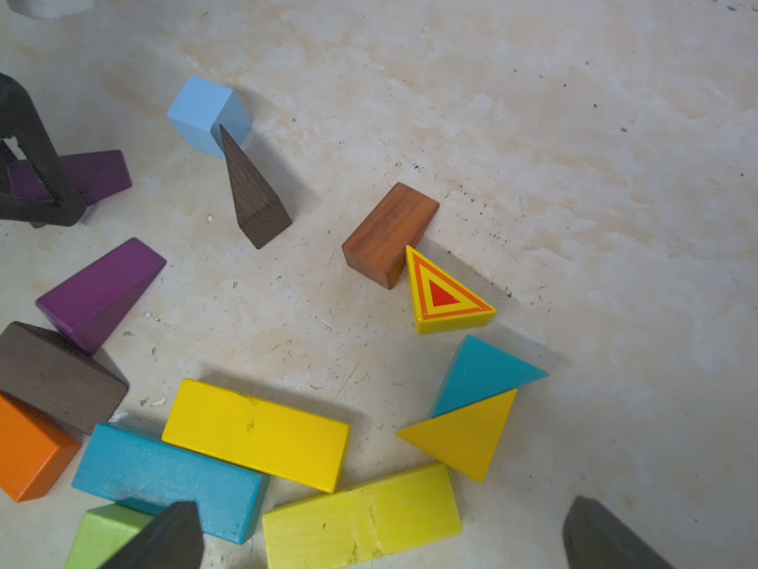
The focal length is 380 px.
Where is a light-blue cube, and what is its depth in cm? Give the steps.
Location: (208, 106)
Opposite edges: (192, 146), (229, 89)
Size in the image = sqrt((229 - 192)**2 + (146 - 89)**2) = 68 px
True size ~ 4.1 cm
Depth = focal length * true size / size in the image = 380 * 4.1 / 68 = 22.9 cm
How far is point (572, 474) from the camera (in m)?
0.186
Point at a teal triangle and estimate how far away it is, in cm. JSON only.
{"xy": [487, 372], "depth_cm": 17.5}
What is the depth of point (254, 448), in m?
0.186
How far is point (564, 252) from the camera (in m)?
0.217
